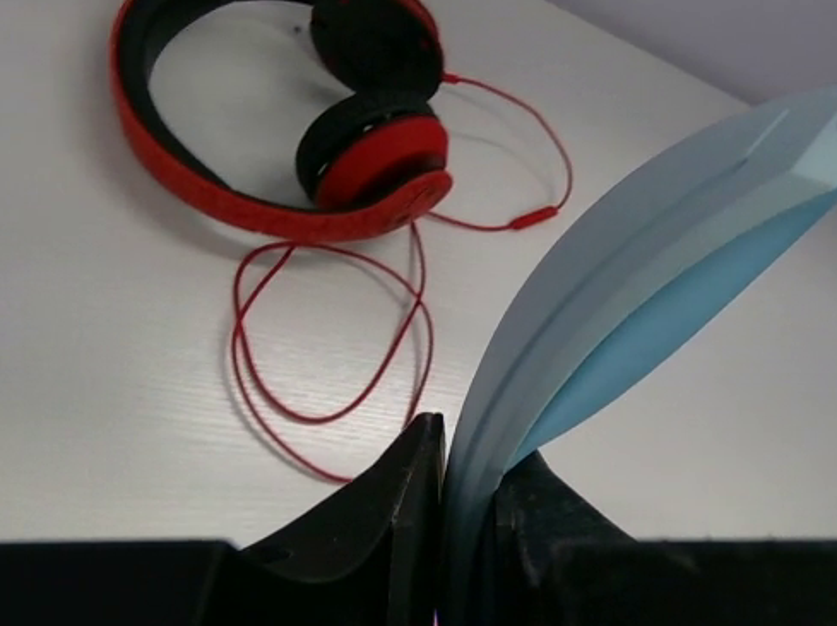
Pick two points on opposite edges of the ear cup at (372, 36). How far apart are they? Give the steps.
True span ≈ 8.2 cm
Endpoints: (309, 30), (439, 43)
Apparent span = √((439 - 309)² + (43 - 30)²) = 131 px
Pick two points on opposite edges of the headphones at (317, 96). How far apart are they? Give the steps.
True span ≈ 18.2 cm
Endpoints: (118, 109), (437, 89)
Apparent span = √((437 - 118)² + (109 - 89)²) = 320 px
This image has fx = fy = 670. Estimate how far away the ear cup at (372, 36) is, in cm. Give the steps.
Depth = focal length × true span / apparent span = 670 × 8.2 / 131 = 41.9 cm
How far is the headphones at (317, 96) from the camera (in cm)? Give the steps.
Depth = focal length × true span / apparent span = 670 × 18.2 / 320 = 38.1 cm
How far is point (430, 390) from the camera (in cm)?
41.4
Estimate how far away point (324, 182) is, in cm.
35.9
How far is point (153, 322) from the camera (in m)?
0.338
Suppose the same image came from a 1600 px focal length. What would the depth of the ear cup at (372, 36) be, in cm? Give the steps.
Depth = focal length × true span / apparent span = 1600 × 8.2 / 131 = 100.2 cm
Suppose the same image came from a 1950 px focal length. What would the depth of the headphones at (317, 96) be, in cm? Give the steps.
Depth = focal length × true span / apparent span = 1950 × 18.2 / 320 = 110.9 cm
